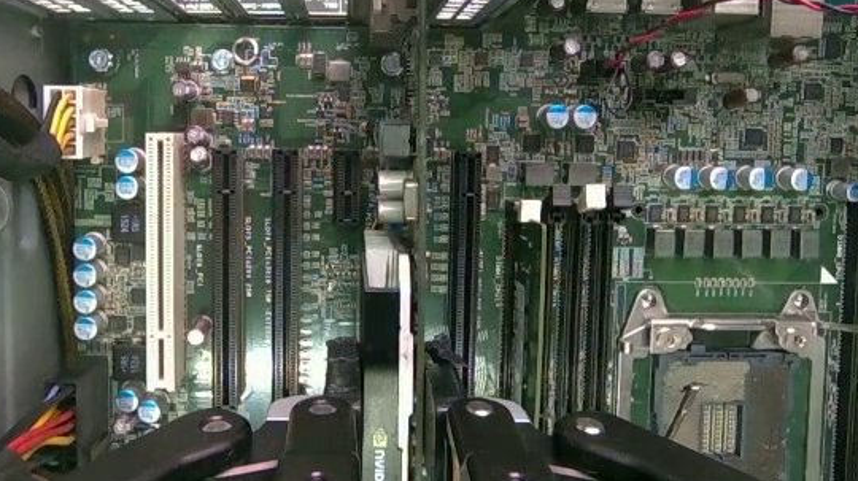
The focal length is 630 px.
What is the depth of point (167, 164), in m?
0.207
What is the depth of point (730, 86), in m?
0.219
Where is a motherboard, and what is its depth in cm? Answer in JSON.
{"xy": [614, 219], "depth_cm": 21.5}
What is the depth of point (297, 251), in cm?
21.8
